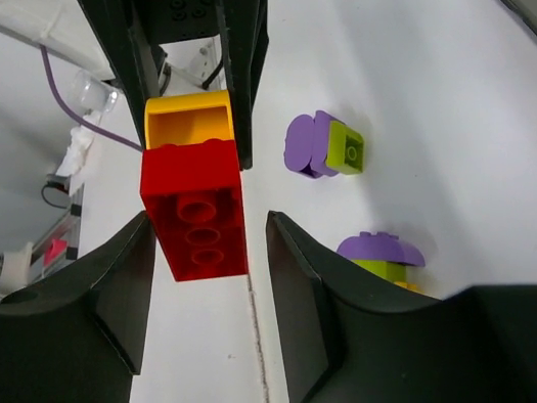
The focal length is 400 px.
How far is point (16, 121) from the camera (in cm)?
117.0
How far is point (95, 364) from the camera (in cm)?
7.1
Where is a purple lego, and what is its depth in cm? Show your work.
Pixel: (383, 247)
Endpoints: (342, 243), (418, 251)
Apparent size = sqrt((418 - 342)**2 + (251 - 243)**2) = 76 px
Actual size ~ 5.9 cm
Depth = focal length * actual size / apparent size = 400 * 5.9 / 76 = 31.1 cm
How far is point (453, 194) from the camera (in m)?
0.31
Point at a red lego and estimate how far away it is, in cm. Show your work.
Pixel: (189, 192)
Endpoints: (148, 215), (241, 205)
Apparent size = sqrt((241 - 148)**2 + (215 - 205)**2) = 94 px
Actual size ~ 3.0 cm
Depth = focal length * actual size / apparent size = 400 * 3.0 / 94 = 12.8 cm
